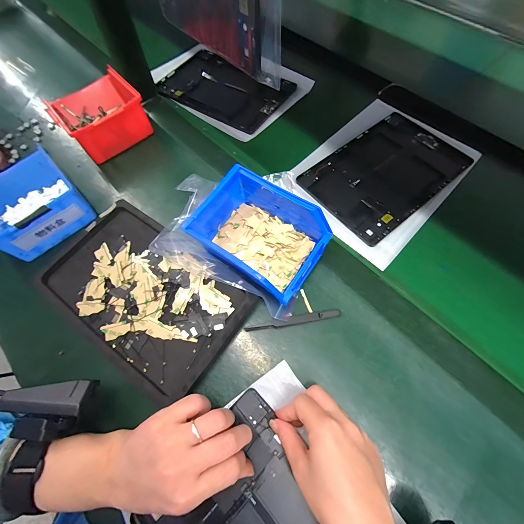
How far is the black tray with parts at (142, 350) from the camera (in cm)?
32.9
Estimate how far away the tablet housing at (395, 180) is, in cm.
40.5
